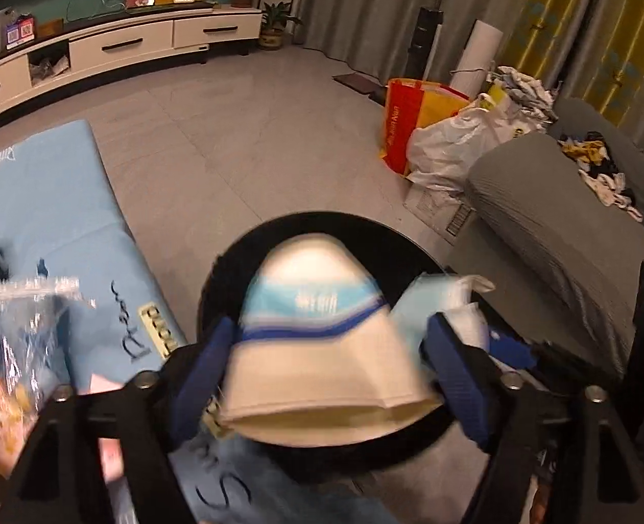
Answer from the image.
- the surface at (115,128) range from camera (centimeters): 99.7
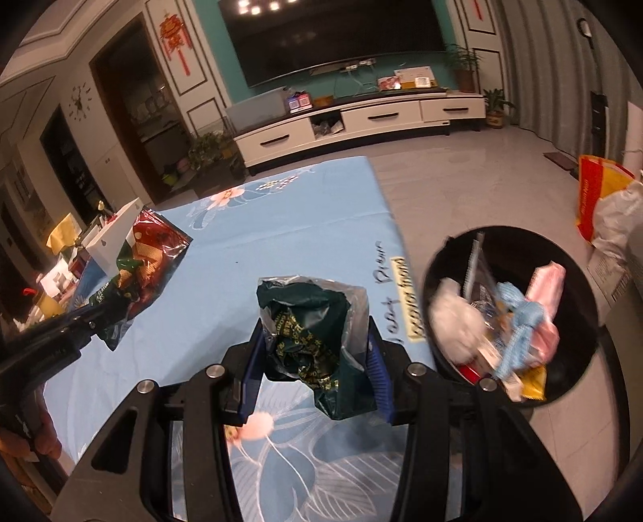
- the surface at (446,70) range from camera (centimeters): 142.6
